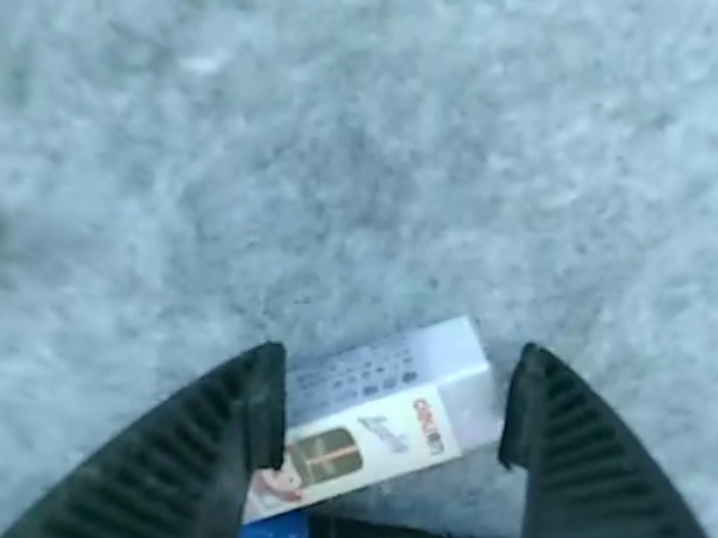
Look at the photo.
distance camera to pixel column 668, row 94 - 0.113 m
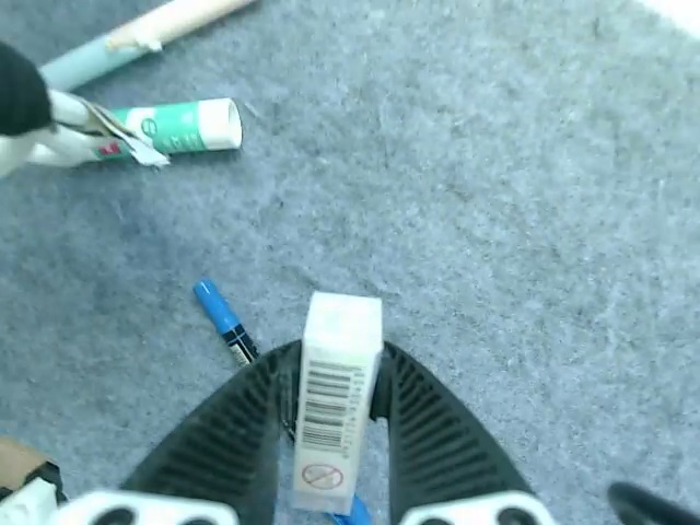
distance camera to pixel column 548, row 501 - 0.236 m
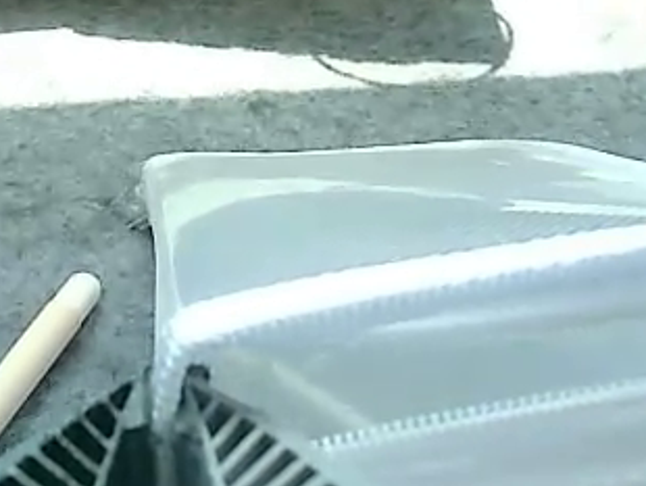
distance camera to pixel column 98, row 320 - 0.284 m
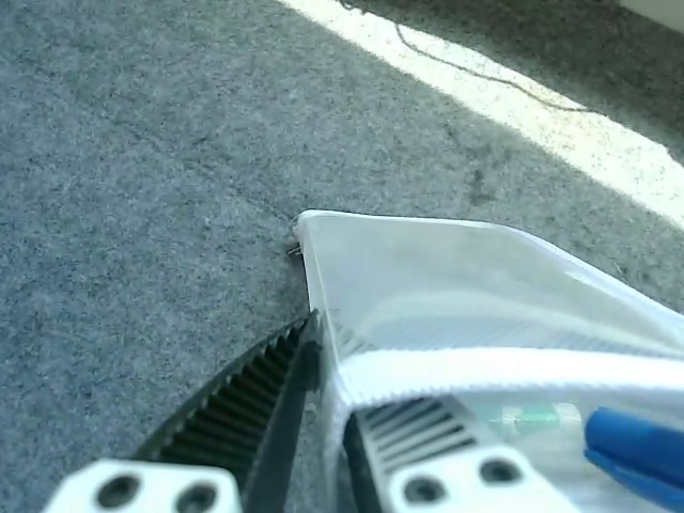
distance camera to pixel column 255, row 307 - 0.275 m
